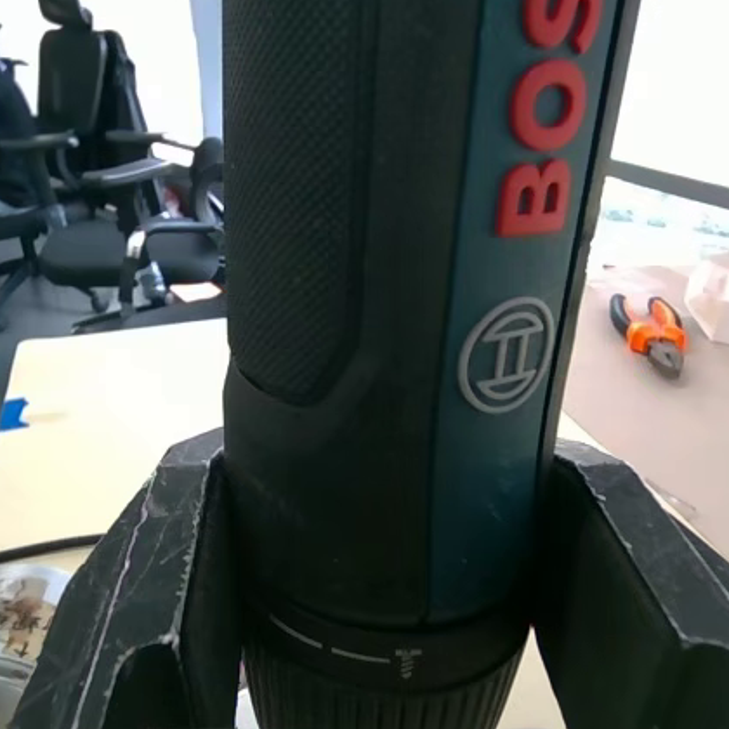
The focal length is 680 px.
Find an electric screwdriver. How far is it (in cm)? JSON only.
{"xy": [422, 106], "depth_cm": 5.4}
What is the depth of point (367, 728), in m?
0.08
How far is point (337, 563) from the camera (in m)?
0.07
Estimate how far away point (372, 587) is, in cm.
7.0
